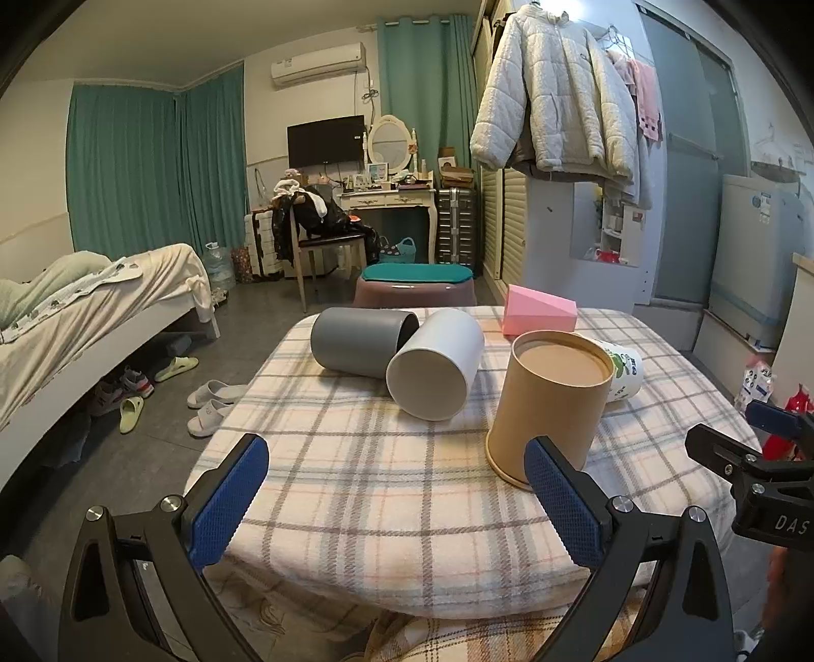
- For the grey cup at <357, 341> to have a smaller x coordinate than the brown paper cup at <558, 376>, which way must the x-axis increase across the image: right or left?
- Right.
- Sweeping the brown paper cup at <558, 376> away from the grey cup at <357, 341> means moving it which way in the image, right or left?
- Right.
